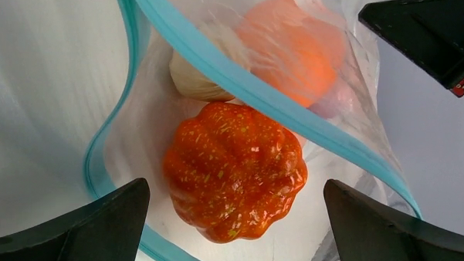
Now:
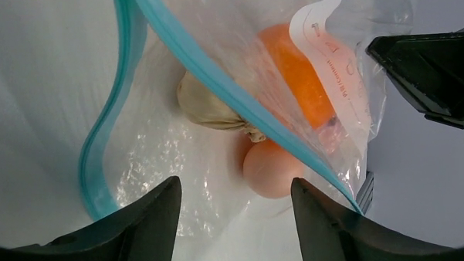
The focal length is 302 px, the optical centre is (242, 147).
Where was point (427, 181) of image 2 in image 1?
[436, 156]
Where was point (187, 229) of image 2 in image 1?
hidden
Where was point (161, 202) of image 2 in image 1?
on the gripper
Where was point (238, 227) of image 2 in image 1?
hidden
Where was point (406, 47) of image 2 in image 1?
moved
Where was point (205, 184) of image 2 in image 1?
hidden
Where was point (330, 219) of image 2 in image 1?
on the gripper
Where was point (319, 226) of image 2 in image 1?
on the gripper
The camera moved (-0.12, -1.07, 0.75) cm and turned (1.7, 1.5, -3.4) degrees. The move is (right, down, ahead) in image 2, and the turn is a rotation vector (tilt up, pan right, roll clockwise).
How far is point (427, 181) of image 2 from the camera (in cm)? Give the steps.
Same point in image 1: (436, 156)
Lens distortion: small
Without the rotation = (436, 156) rotated by (-1.7, -1.5, 3.4) degrees = (424, 176)
Shift in y = 176 - 181 = -5 px, too small to triangulate
Estimated depth ≈ 68.2 cm
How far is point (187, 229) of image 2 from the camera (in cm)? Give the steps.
Same point in image 1: hidden, so can't triangulate
Estimated depth ≈ 19.7 cm
